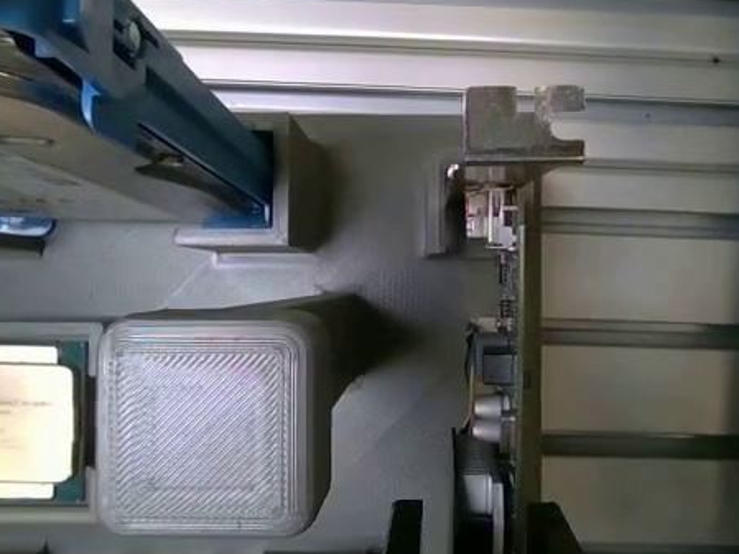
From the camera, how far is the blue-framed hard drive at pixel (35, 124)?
Around 10.5cm
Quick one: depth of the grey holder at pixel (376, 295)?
Around 22.1cm
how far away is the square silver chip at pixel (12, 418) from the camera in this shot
Around 21.3cm
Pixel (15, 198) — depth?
Around 17.8cm
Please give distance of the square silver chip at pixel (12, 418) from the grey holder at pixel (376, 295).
Around 12.1cm
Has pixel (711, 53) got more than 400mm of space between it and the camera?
Nope
